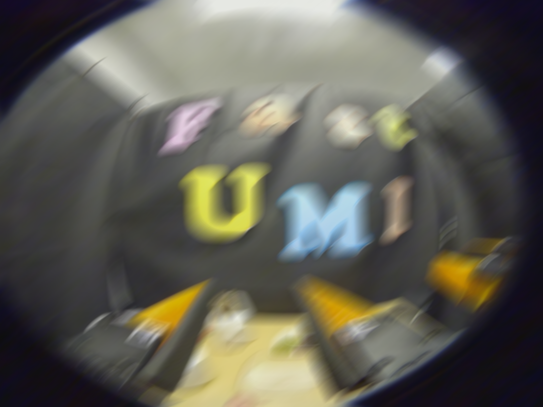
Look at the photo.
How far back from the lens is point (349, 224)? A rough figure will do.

0.63 m

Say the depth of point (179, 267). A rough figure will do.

0.59 m

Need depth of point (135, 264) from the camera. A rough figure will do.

0.58 m

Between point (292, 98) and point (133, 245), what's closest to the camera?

point (133, 245)

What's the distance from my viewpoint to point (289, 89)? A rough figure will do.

0.72 m

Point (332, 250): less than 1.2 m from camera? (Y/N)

Y

